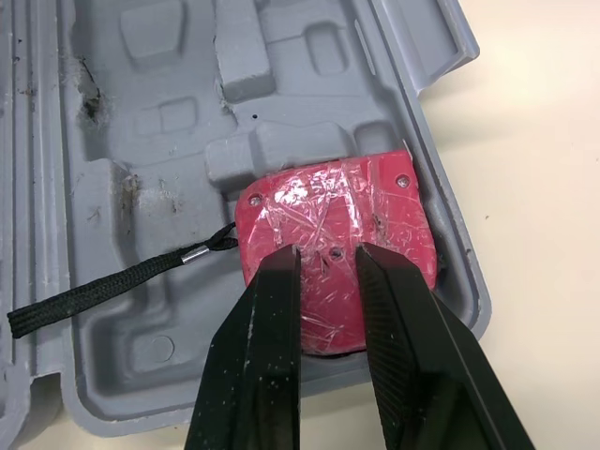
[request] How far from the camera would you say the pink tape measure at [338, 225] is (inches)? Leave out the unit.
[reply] 4.3
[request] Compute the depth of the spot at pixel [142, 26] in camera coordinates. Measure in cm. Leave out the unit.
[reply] 14.7
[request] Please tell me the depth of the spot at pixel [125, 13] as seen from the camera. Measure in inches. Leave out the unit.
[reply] 5.9
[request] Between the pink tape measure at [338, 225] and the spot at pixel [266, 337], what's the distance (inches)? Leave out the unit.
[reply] 2.0
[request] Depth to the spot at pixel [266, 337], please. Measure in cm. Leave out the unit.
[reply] 6.6
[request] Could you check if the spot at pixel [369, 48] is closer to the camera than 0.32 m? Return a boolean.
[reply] true
